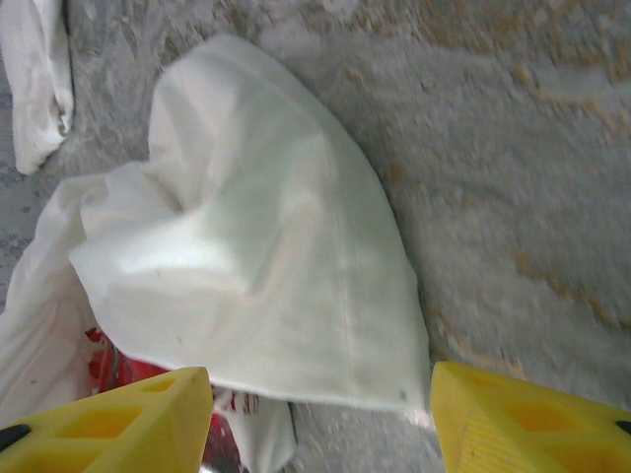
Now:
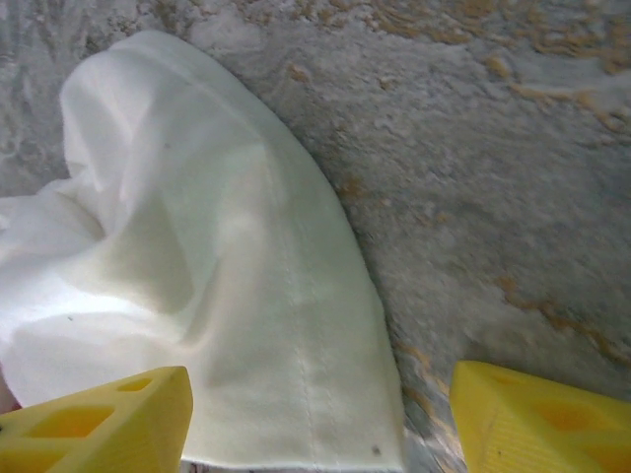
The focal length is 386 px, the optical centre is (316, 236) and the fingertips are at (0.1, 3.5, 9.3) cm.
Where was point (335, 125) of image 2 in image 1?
[382, 121]
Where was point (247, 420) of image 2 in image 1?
[298, 360]
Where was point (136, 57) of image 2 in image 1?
[218, 61]
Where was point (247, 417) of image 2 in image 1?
[299, 358]
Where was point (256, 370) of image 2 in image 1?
[307, 320]
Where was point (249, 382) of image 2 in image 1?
[301, 329]
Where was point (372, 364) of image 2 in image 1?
[403, 320]
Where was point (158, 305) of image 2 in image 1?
[230, 264]
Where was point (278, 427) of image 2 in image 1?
[323, 368]
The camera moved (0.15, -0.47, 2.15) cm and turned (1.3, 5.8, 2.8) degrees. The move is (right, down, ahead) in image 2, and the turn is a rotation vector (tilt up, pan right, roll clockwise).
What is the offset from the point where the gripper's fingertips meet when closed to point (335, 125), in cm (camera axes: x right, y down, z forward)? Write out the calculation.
Same point in image 1: (382, 121)
Lens distortion: small
Without the rotation = (382, 121) rotated by (-1.3, -5.8, -2.8) degrees = (337, 130)
Shift in y = 130 − 125 = 5 px, too small to triangulate
Estimated depth ≈ 10.9 cm
Right of the camera = (x − centre x) × depth ÷ focal length = (335 − 316) × 10.9 ÷ 386 = 0.5 cm
Down from the camera = (y − centre y) × depth ÷ focal length = (125 − 236) × 10.9 ÷ 386 = -3.1 cm
From the fingertips = (right, down, depth) − fingertips = (0.5, -3.1, 10.9) − (0.1, 3.5, 9.3) = (0.4, -6.6, 1.6) cm
Between the fingers? no
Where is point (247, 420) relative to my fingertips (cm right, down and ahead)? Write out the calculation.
Same point in image 1: (298, 360)
Lens distortion: small
Without the rotation = (298, 360) rotated by (-1.3, -5.8, -2.8) degrees = (265, 373)
Shift in y = 373 − 420 = -47 px
Pixels from centre = 373 − 236 = 137 px
Depth = (focal length × move down − pixels from centre × move ahead) ÷ shift = (386 × (-0.47) − 137 × 2.15) ÷ (-47) = (-181.42 − 294.55) ÷ (-47) = -475.97 ÷ (-47) = 10.1 cm
Right of the camera = (x − centre x) × depth ÷ focal length = (247 − 316) × 10.1 ÷ 386 = -1.8 cm
Down from the camera = (y − centre y) × depth ÷ focal length = (420 − 236) × 10.1 ÷ 386 = 4.8 cm
From the fingertips = (right, down, depth) − fingertips = (-1.8, 4.8, 10.1) − (0.1, 3.5, 9.3) = (-1.9, 1.3, 0.8) cm
Between the fingers? maybe
